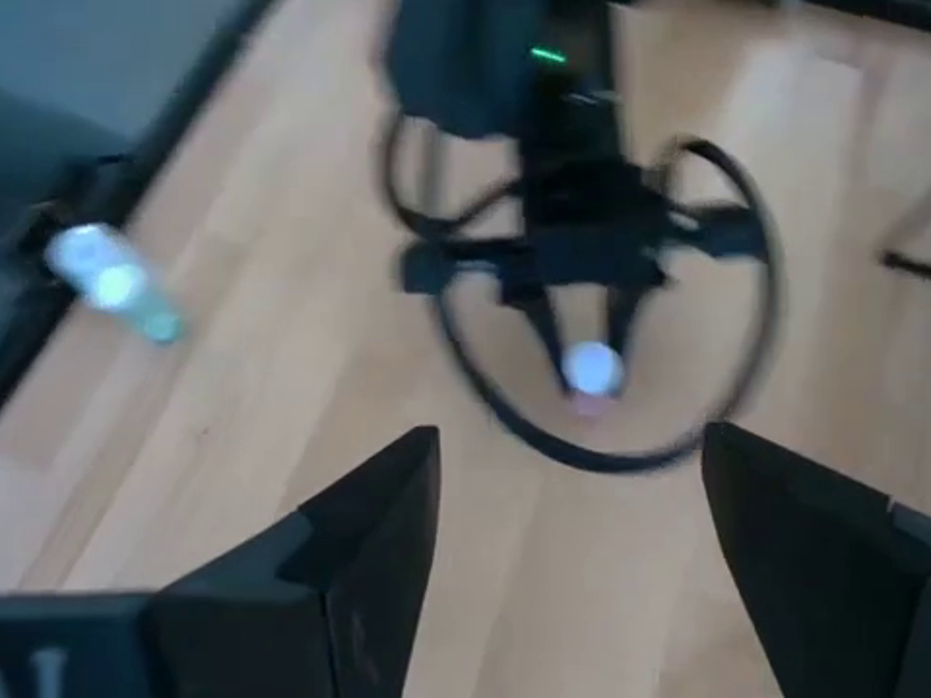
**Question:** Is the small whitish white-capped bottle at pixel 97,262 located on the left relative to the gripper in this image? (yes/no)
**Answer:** Yes.

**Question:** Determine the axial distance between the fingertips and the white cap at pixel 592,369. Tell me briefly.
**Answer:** About 20.8cm.

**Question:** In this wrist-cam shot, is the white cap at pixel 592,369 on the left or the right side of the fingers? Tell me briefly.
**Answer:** Right, no doubt.

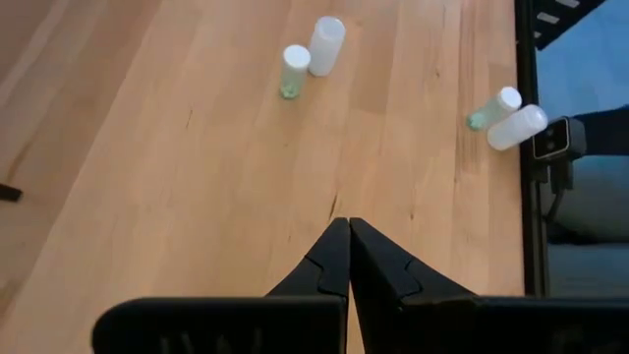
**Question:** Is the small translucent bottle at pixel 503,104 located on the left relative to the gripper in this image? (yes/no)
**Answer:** No.

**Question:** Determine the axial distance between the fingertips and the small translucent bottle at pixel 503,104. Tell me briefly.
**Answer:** About 26.1cm.

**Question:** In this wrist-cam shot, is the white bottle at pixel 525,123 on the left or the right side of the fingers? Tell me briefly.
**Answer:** Right, no doubt.

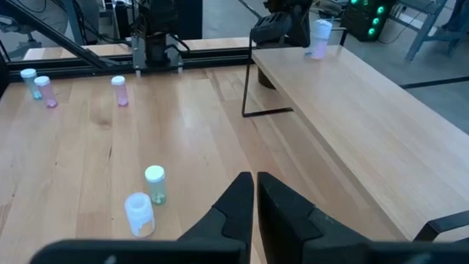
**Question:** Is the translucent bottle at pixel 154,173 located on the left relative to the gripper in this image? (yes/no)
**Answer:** Yes.

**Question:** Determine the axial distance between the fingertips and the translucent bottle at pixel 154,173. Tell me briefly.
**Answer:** About 24.9cm.

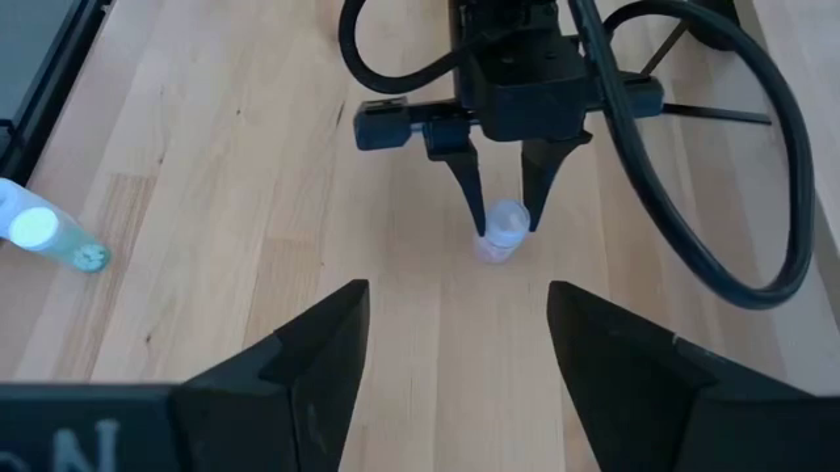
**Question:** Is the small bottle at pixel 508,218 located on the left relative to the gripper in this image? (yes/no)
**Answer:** No.

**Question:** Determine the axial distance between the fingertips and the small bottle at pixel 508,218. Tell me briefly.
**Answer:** About 18.4cm.

